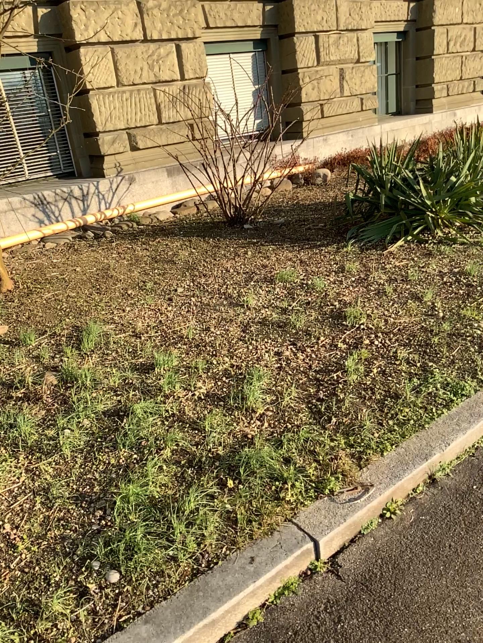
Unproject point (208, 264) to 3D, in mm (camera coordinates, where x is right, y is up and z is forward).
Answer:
(-275, 442, 4633)

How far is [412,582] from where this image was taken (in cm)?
171

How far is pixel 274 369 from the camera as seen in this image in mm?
2865

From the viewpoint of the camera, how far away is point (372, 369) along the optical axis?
278 centimetres

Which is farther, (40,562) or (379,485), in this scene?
(379,485)

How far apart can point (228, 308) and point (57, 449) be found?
166 centimetres

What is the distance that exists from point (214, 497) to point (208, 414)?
0.53 metres

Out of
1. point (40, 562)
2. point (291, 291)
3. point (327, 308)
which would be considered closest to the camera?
point (40, 562)

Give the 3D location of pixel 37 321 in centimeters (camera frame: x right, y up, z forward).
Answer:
(-137, -5, 361)

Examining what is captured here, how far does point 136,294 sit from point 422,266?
2221 millimetres

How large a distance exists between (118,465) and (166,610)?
2.45 feet

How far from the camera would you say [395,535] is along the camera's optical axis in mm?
1894

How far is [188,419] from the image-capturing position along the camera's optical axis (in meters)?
2.46

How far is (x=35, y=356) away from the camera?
10.3ft

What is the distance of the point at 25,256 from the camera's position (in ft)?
16.2

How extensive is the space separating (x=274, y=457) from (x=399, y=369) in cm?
95

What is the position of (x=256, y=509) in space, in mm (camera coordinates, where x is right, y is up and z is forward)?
(59, -710, 1932)

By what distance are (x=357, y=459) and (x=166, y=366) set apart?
1.20 meters

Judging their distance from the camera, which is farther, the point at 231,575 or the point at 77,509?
the point at 77,509

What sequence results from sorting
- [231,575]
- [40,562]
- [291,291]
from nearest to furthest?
[231,575] < [40,562] < [291,291]

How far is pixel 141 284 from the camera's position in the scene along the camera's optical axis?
4.24 meters

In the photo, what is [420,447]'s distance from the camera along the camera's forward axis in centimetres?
221
